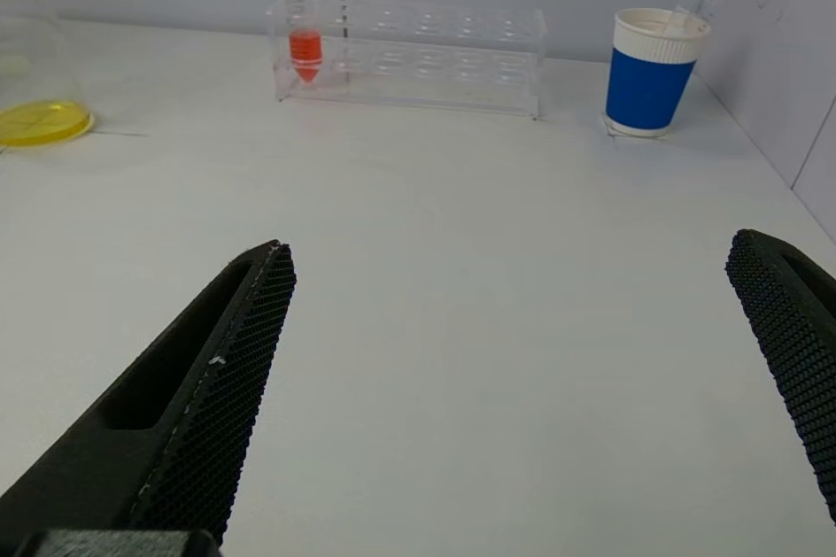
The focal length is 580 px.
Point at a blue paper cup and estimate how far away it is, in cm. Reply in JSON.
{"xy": [653, 56], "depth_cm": 45.7}
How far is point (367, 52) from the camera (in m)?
0.61
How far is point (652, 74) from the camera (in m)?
0.47
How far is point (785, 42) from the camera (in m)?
0.48
